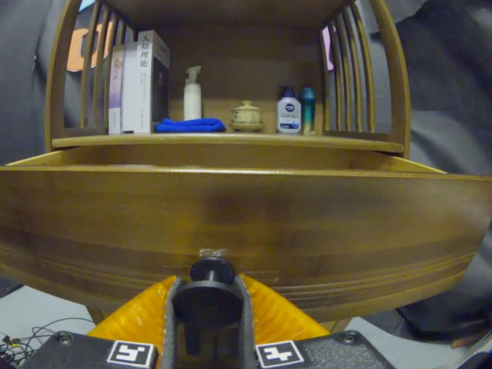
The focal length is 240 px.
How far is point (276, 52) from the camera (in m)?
0.565
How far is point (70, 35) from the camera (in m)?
0.291
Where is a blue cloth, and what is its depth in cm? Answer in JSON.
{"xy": [194, 126], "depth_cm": 49.2}
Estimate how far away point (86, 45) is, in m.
0.371
